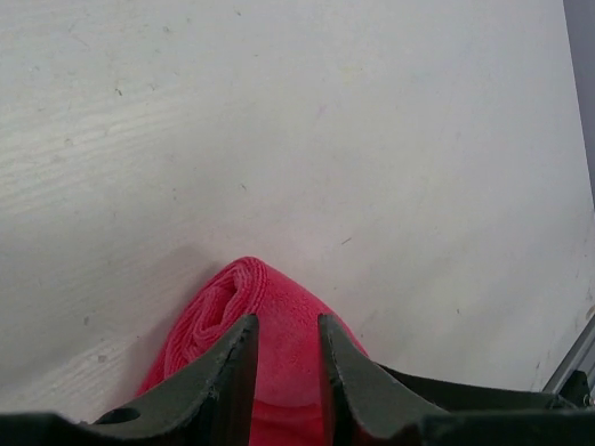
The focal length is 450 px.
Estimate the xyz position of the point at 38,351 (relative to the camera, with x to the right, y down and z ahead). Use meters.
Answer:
(-0.108, 0.054, 0.186)

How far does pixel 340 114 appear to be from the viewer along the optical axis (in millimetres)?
288

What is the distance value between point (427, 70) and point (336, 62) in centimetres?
9.5

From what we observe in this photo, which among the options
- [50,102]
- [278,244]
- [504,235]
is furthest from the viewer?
[504,235]

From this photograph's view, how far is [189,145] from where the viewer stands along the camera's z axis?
22.7cm

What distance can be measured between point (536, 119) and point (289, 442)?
0.396 metres

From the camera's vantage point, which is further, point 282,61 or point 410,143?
point 410,143

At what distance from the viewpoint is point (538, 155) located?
17.76 inches

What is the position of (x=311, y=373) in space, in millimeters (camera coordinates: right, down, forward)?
(7, 74, 216)

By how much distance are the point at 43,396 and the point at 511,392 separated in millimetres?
196

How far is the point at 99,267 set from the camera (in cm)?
20.1

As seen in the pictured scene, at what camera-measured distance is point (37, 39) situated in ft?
0.619

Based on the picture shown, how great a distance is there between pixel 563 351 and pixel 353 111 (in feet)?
1.331

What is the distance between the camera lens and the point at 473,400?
0.183m

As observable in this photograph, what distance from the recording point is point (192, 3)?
229 mm

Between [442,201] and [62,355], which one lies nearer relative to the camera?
[62,355]

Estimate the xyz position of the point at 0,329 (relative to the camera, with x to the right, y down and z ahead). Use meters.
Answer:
(-0.119, 0.042, 0.178)

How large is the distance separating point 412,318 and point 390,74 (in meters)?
0.179

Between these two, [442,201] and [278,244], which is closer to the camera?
[278,244]

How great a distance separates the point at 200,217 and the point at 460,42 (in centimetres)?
27.3

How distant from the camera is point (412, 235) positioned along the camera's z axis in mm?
331

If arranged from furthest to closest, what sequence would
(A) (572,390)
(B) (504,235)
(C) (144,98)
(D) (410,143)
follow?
(A) (572,390) > (B) (504,235) > (D) (410,143) > (C) (144,98)

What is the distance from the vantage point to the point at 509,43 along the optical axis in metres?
0.415
